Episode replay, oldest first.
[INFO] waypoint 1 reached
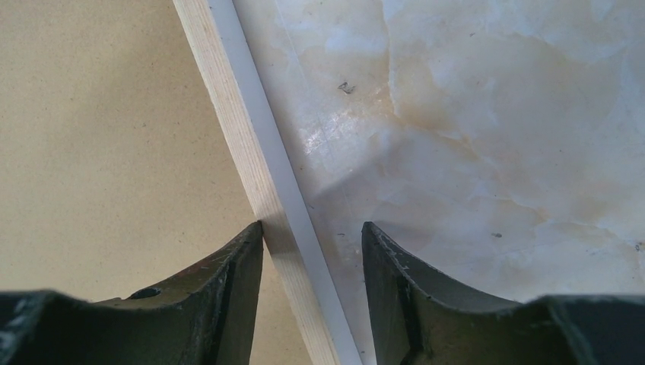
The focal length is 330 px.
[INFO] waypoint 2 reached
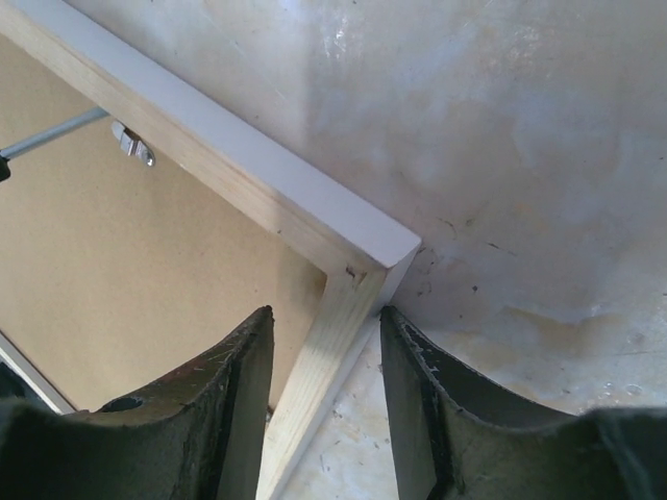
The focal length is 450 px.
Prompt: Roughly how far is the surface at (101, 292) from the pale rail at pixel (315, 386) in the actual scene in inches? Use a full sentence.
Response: The segment joining the surface at (101, 292) and the pale rail at pixel (315, 386) has a length of 6.0 inches.

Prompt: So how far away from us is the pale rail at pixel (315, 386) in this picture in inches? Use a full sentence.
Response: From the viewpoint of this photo, the pale rail at pixel (315, 386) is 6.4 inches away.

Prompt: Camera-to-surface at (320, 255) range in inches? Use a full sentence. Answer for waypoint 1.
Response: From the lens, the surface at (320, 255) is about 6.3 inches away.

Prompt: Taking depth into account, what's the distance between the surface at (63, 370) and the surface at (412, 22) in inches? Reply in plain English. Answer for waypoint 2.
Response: Straight-line distance, the surface at (63, 370) to the surface at (412, 22): 14.2 inches.

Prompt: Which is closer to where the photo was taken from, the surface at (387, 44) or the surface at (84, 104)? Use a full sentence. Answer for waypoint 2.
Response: Weighing the surface at (387, 44) against the surface at (84, 104) for camera distance, the nearer is the surface at (387, 44).

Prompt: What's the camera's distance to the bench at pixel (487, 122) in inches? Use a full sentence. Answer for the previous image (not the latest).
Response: The camera depth at the bench at pixel (487, 122) is 4.9 inches.

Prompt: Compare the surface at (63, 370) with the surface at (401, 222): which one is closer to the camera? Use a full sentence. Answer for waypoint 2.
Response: The surface at (63, 370) and the surface at (401, 222) differ in depth, and the closer of them is the surface at (401, 222).

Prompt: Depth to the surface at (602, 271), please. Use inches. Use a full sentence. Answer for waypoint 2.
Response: The depth of the surface at (602, 271) is 4.2 inches.

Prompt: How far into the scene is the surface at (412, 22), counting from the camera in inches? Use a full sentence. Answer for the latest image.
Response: The surface at (412, 22) is at a depth of 4.2 inches.

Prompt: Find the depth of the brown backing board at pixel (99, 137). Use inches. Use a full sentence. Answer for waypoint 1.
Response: The range from the camera to the brown backing board at pixel (99, 137) is 6.9 inches.

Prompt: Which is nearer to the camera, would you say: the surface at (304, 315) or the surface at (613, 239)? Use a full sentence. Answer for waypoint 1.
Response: Weighing the surface at (304, 315) against the surface at (613, 239) for camera distance, the nearer is the surface at (613, 239).

